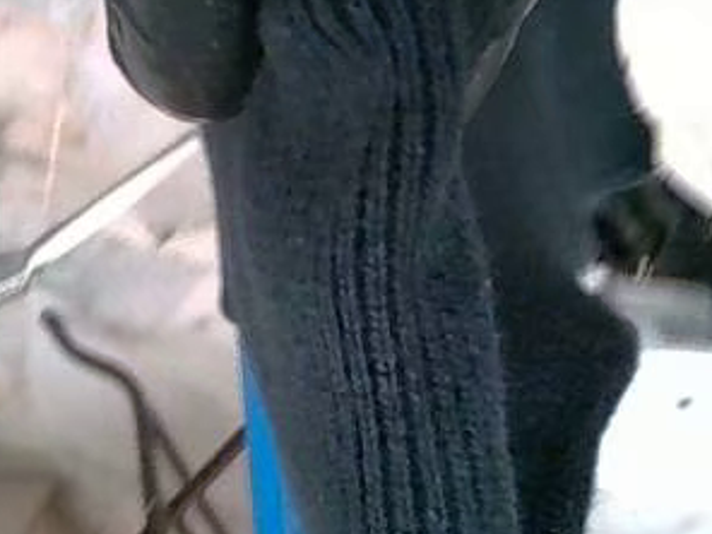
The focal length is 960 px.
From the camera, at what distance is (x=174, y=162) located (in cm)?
100.7

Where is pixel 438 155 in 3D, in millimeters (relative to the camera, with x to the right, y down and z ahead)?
(5, -7, 64)

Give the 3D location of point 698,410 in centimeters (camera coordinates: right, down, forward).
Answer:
(9.8, 4.1, 29.6)

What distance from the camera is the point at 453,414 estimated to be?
68 millimetres

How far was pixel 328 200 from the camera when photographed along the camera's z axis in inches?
2.58

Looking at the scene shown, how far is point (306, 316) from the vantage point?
0.226ft

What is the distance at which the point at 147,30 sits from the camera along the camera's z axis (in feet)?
0.237

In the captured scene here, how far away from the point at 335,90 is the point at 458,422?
0.024 m

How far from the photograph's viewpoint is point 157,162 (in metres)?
0.999

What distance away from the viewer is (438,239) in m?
0.066

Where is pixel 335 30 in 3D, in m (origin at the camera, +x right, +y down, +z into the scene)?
(-0.001, -0.015, 0.061)

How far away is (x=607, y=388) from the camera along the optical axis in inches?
3.85

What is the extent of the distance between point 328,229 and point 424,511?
0.021 m

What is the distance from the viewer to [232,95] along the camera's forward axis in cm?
7.4
